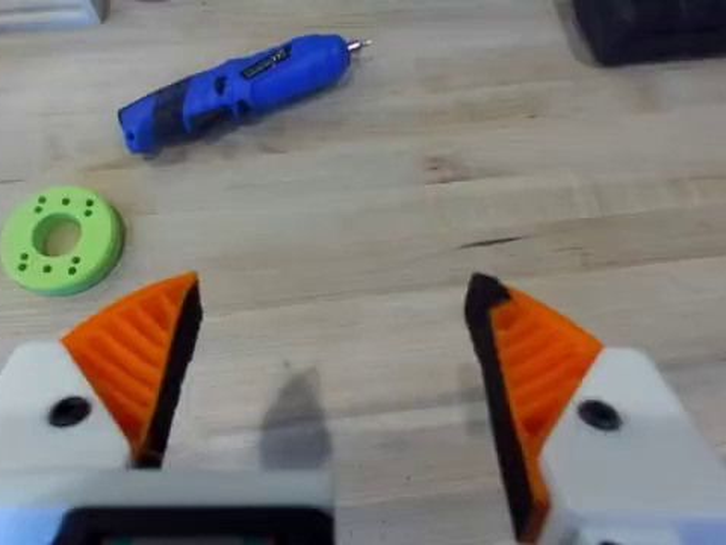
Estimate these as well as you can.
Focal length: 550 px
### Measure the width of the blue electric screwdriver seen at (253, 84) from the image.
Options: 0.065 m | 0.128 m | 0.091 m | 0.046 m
0.046 m

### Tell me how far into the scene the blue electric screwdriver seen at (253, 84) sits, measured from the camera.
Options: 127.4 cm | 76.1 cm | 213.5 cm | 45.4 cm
45.4 cm

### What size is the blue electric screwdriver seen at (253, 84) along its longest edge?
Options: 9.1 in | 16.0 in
9.1 in

